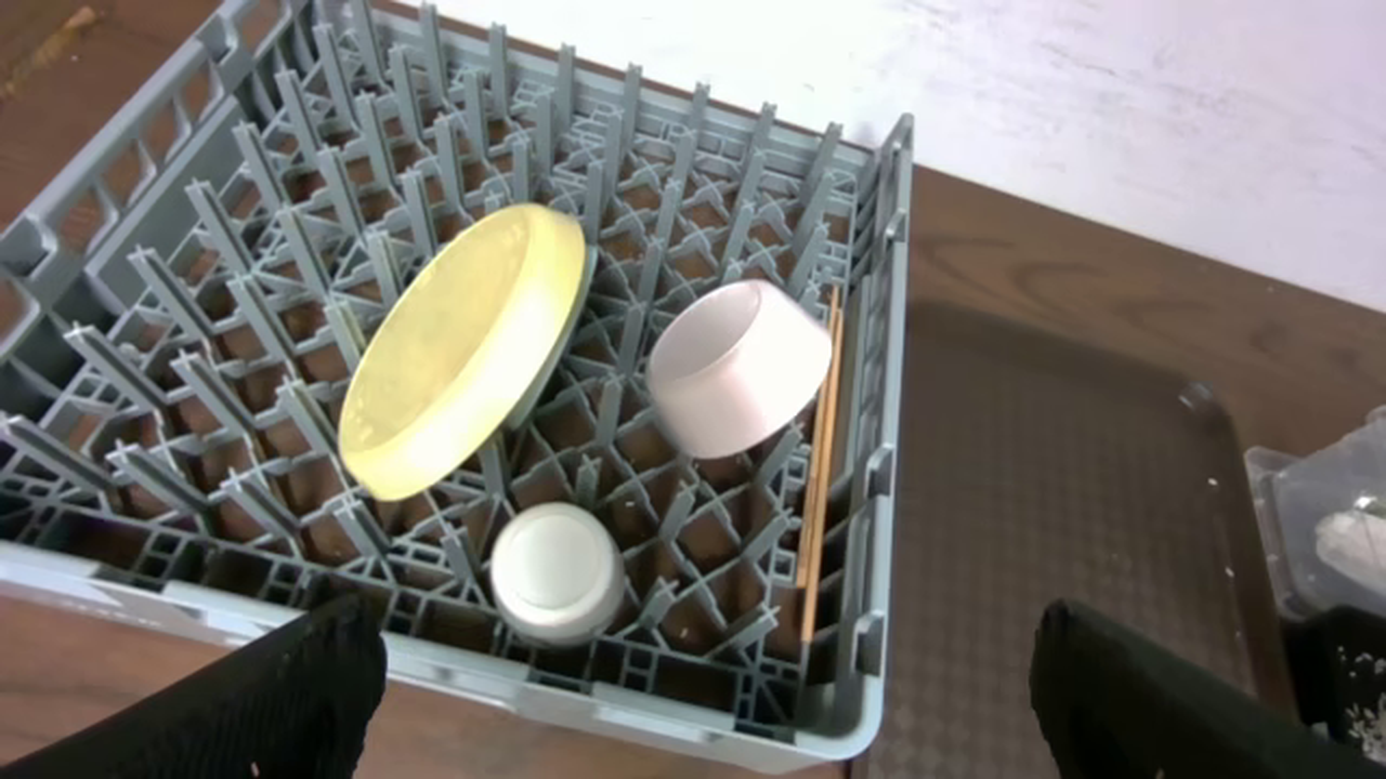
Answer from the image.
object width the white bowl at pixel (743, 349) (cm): 10.3
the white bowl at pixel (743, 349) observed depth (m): 0.383
